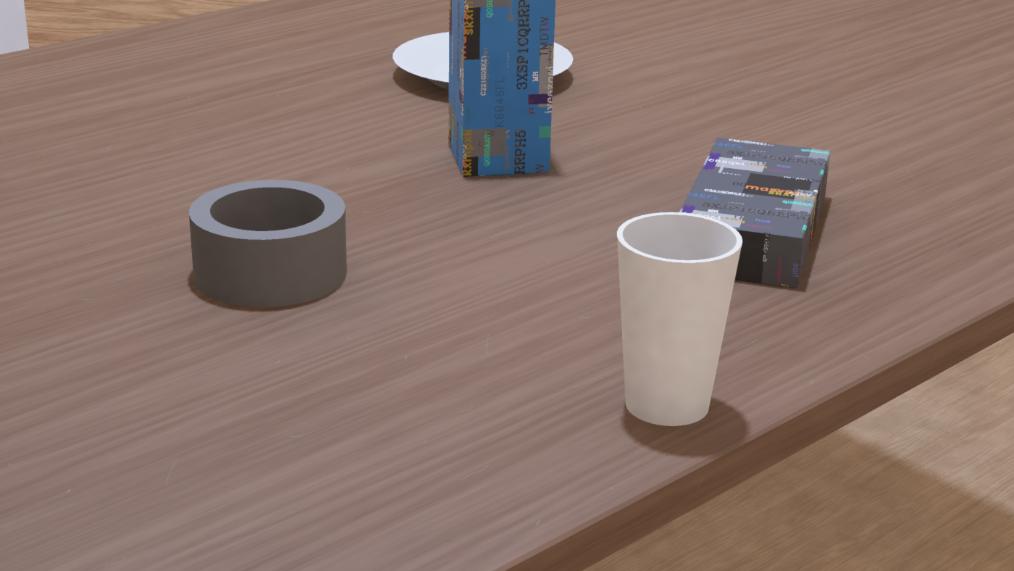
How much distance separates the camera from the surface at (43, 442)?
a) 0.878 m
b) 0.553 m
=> a)
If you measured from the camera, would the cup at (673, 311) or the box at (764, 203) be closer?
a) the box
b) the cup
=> b)
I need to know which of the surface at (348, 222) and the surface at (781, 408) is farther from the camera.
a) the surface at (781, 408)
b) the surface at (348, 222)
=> b)
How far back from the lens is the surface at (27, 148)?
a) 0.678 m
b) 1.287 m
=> b)
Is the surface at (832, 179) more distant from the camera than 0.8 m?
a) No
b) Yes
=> b)
